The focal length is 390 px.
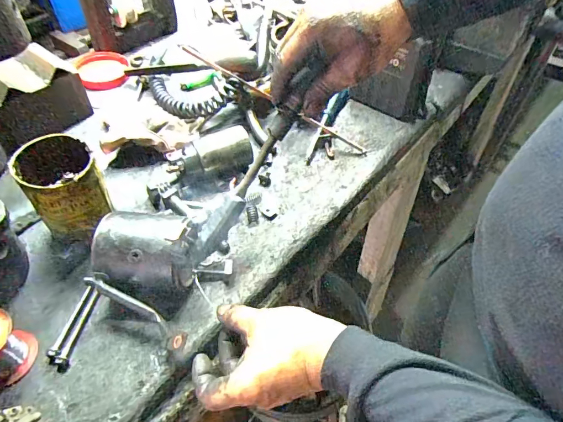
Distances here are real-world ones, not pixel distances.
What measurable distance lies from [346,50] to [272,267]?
0.782 feet

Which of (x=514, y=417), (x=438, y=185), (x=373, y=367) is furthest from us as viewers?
(x=438, y=185)

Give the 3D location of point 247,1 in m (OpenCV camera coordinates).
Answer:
(-0.070, -0.433, 0.808)

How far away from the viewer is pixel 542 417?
24.0cm

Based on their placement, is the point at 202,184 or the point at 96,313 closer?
the point at 96,313

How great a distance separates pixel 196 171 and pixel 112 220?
13.5cm

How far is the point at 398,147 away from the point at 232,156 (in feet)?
0.82

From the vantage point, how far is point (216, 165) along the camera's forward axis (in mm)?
505

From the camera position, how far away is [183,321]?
0.40m

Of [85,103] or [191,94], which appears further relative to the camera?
[191,94]

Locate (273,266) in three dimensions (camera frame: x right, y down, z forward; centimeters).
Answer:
(-0.9, 6.3, 44.7)

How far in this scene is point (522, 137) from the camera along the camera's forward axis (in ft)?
4.16

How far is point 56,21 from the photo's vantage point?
1359 mm

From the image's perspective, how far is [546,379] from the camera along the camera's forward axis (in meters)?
0.25

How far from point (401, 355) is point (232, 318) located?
150 mm

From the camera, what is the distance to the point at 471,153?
1289mm

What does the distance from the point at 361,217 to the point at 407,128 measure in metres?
0.17

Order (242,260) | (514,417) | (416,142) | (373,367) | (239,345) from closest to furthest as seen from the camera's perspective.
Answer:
1. (514,417)
2. (373,367)
3. (239,345)
4. (242,260)
5. (416,142)

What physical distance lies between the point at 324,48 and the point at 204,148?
212 mm

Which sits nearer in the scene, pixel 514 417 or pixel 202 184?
pixel 514 417

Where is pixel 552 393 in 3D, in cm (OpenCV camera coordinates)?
(17.1, 11.4, 24.6)

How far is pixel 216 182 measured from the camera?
50.8cm

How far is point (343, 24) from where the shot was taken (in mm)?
333
